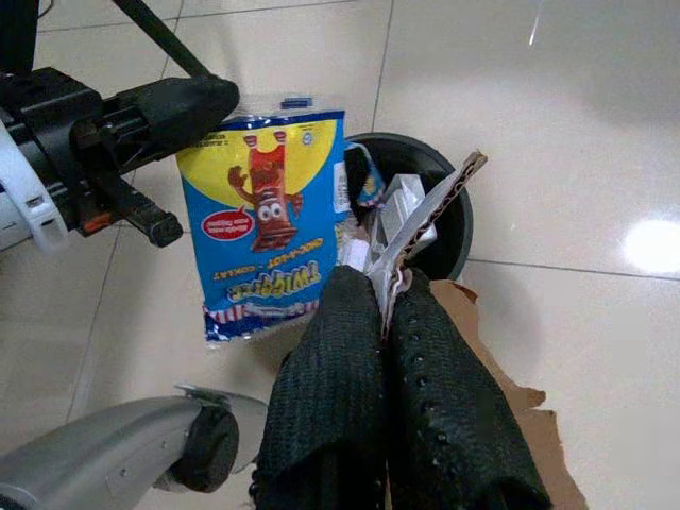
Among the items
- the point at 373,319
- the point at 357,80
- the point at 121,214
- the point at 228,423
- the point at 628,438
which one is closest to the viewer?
the point at 373,319

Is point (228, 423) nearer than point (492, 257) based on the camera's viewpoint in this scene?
Yes

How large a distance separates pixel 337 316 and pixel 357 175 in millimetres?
530

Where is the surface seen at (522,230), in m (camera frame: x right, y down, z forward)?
(0.297, -0.040, 0.712)

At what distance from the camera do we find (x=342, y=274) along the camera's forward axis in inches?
3.23

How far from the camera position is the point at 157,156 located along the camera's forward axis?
20.6 centimetres

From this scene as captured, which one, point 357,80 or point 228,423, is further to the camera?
point 357,80

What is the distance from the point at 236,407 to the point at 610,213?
629 millimetres

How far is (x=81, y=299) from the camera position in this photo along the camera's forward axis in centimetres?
92.2

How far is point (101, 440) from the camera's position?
32.0 cm

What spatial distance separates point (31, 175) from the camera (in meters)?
0.181

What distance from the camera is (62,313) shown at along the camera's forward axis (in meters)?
0.926

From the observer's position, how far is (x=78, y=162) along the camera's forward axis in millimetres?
191

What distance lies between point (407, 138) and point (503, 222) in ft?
0.905

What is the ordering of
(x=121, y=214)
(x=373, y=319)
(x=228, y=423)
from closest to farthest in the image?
(x=373, y=319)
(x=121, y=214)
(x=228, y=423)

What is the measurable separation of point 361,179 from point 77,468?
43.8 cm

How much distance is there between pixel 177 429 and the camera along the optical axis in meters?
0.385

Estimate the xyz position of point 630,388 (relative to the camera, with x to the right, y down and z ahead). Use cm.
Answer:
(41.4, 19.2, 62.2)

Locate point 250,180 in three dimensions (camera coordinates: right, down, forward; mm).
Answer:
(-50, -40, 232)

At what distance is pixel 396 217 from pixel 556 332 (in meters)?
0.319

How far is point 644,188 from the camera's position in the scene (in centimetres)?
68.2

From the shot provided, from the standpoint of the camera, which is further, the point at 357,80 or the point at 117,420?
the point at 357,80

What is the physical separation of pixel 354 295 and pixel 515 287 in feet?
2.220
